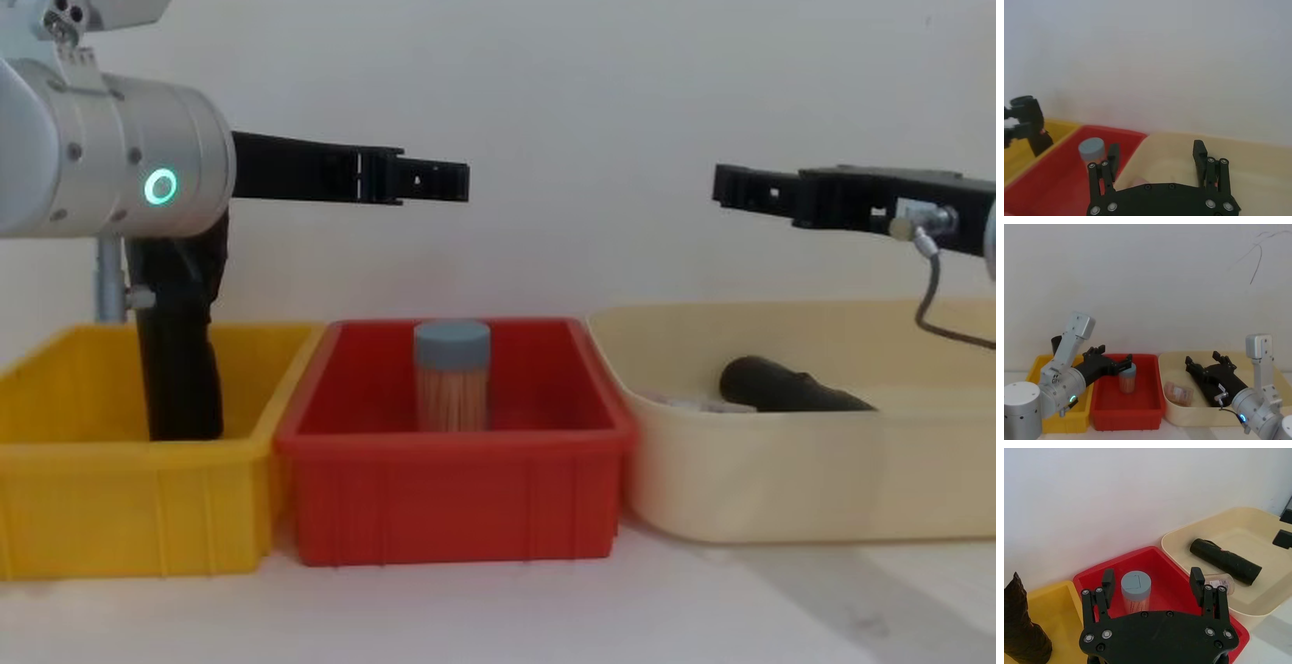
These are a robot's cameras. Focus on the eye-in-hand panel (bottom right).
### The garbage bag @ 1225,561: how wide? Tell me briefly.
49 mm, roughly.

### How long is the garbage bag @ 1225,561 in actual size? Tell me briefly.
Around 170 mm long.

